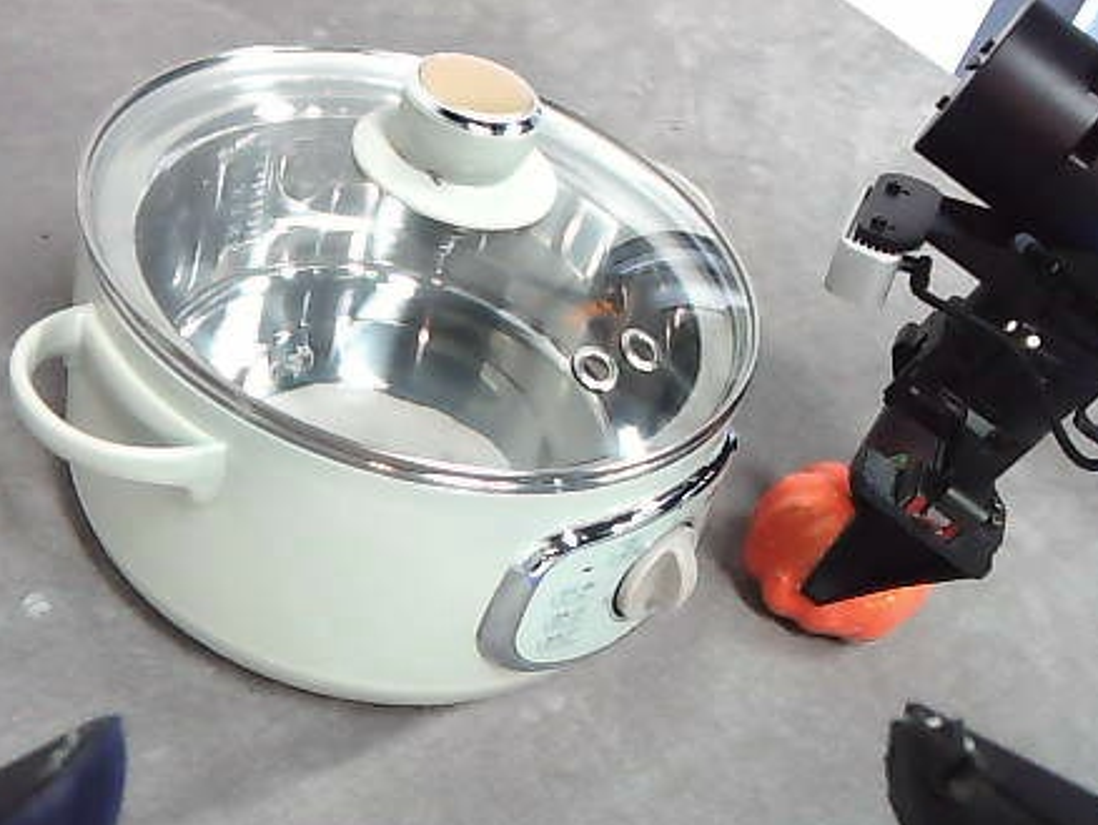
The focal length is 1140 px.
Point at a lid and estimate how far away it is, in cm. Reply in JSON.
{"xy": [402, 329], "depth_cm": 50.3}
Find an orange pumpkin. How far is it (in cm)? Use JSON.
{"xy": [803, 510], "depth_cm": 48.9}
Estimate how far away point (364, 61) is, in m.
0.46
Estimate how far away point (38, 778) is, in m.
0.11
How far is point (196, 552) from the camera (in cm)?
38.1
